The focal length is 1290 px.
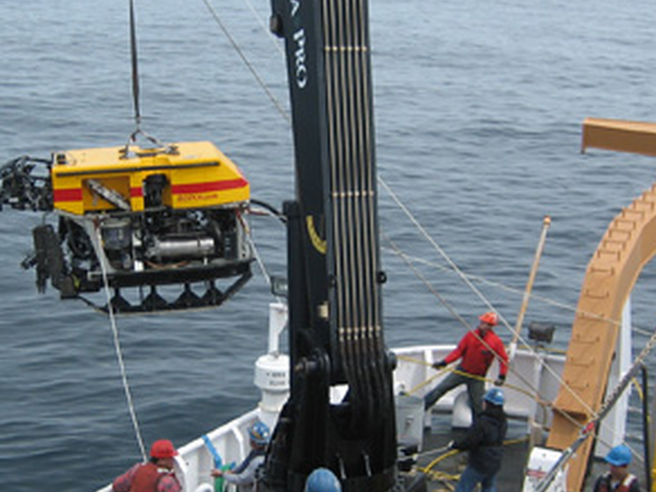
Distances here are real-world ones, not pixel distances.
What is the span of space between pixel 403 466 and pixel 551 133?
41.9 meters

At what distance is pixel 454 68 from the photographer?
73.5 metres

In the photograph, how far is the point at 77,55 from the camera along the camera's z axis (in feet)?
233

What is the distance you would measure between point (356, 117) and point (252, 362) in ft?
47.8

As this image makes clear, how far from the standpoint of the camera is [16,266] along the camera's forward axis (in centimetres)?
2982

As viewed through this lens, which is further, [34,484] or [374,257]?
[34,484]

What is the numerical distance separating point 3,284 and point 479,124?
30015 millimetres

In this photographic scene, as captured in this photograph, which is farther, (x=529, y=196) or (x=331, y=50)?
(x=529, y=196)

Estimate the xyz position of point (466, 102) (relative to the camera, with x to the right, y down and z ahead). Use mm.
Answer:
(6379, -6663, 60804)

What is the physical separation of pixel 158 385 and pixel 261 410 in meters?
9.21

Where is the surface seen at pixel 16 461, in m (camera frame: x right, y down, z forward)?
(-4.63, 3.21, 18.94)

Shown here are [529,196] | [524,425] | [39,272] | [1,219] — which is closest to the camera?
[39,272]

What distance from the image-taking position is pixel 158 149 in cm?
1324

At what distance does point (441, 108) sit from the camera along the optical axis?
5851 cm

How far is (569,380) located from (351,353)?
3556 millimetres

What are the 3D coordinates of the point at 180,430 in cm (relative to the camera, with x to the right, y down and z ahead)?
(-241, 302, 2102)

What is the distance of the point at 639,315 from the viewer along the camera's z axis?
28.6 metres

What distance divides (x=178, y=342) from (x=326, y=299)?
51.6 ft

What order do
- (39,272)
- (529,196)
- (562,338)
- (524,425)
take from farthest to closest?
1. (529,196)
2. (562,338)
3. (524,425)
4. (39,272)

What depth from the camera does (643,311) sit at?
29.0 m

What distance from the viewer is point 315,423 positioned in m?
11.1

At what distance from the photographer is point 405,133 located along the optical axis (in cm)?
5169

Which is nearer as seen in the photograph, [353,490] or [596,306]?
[353,490]
